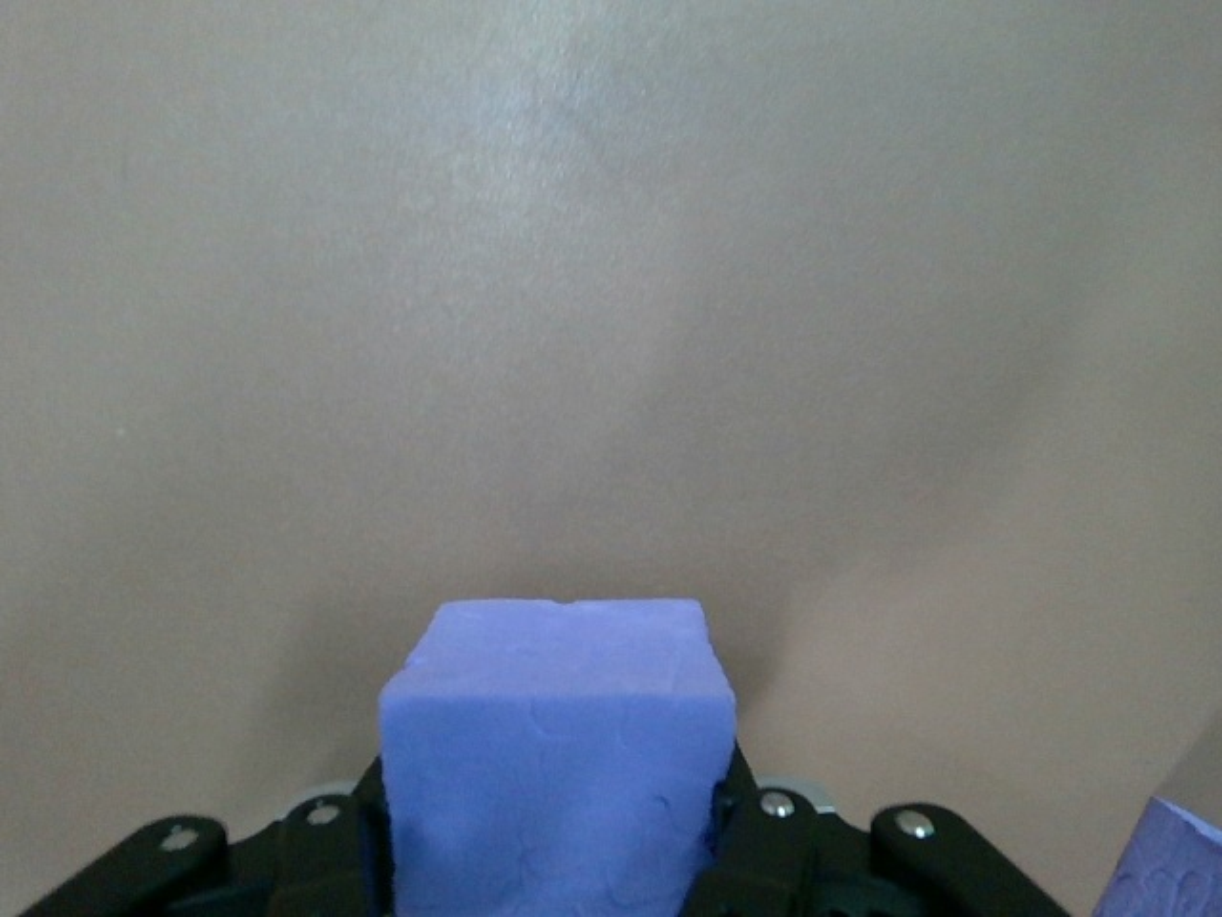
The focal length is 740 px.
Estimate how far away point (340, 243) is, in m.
0.188
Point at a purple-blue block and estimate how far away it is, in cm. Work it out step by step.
Pixel: (558, 736)
Opposite edges: (382, 758), (730, 758)
Size in the image = 730 − 382 = 348 px
Physical size ≈ 5.8 cm
Distance = focal length × physical size / size in the image = 740 × 5.8 / 348 = 12.3 cm
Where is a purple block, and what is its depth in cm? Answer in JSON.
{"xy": [1169, 874], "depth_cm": 20.7}
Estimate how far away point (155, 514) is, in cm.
18.7
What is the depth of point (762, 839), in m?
0.105
